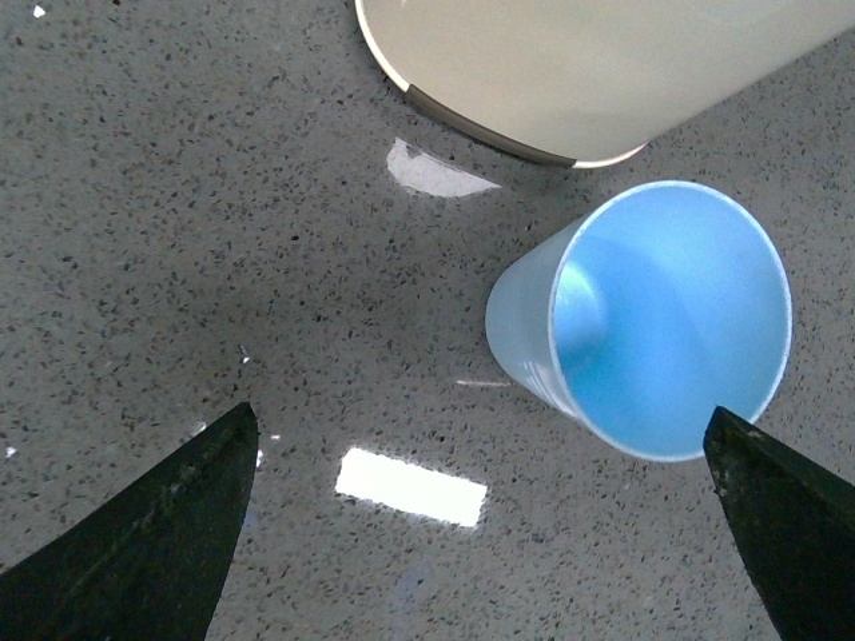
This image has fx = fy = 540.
Operator check: the blue cup left or right of TCP? right
distance from camera to the blue cup? 20.0 centimetres
